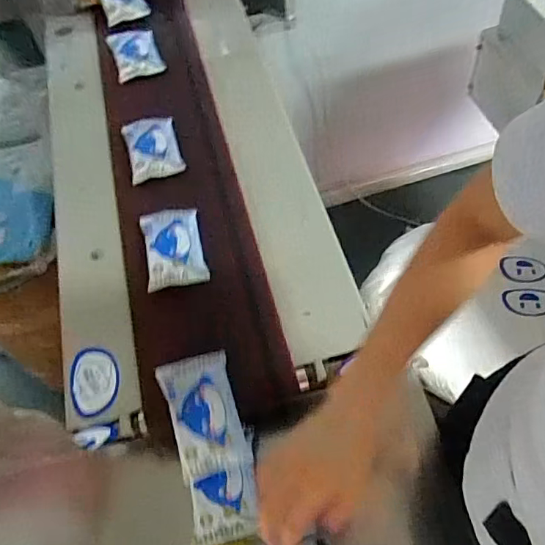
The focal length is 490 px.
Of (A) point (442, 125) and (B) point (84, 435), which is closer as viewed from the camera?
(B) point (84, 435)

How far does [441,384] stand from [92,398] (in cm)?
58.3

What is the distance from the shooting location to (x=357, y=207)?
1.922 metres

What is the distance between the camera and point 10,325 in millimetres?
1207

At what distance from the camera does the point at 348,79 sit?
1556mm

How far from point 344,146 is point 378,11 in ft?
1.339

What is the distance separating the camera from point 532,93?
125.4 cm

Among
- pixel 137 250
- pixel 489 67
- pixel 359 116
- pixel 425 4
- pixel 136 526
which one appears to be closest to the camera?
pixel 137 250

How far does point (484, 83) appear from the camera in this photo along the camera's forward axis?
1.221 meters

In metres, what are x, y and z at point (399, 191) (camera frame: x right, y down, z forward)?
(0.489, -0.294, 1.913)

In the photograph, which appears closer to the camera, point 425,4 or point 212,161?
point 212,161

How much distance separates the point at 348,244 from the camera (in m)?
1.768

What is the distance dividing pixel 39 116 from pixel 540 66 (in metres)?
1.221

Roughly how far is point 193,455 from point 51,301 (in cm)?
76.9

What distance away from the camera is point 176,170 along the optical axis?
871 millimetres

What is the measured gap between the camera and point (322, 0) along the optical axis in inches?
53.56

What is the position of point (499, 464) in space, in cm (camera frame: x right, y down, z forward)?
(19.8, 16.8, 39.7)

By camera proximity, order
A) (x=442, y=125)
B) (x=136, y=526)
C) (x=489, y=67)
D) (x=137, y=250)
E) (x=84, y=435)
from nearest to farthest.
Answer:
(x=84, y=435) < (x=137, y=250) < (x=136, y=526) < (x=489, y=67) < (x=442, y=125)

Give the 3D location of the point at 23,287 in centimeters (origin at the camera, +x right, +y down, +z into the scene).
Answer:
(-55.8, 4.3, 116.6)

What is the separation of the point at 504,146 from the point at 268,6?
115.6 centimetres

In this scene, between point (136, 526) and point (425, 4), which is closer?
point (136, 526)

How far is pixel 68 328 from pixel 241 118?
0.913m

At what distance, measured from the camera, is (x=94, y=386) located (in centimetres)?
65.4
